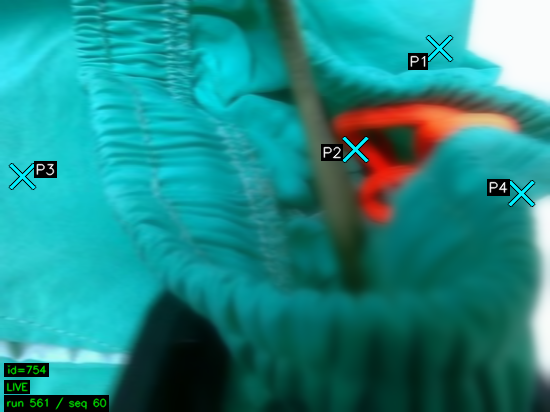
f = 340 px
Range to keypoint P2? In camera coordinates, keypoint P2 has a depth of 9.0 cm.
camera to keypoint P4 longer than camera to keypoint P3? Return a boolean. false
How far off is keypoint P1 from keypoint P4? The Euclidean distance from keypoint P4 to keypoint P1 measures 4.9 cm.
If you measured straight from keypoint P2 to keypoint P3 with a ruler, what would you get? As the crow flies, keypoint P2 to keypoint P3 is 9.6 cm.
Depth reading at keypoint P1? The camera depth at keypoint P1 is 9.1 cm.
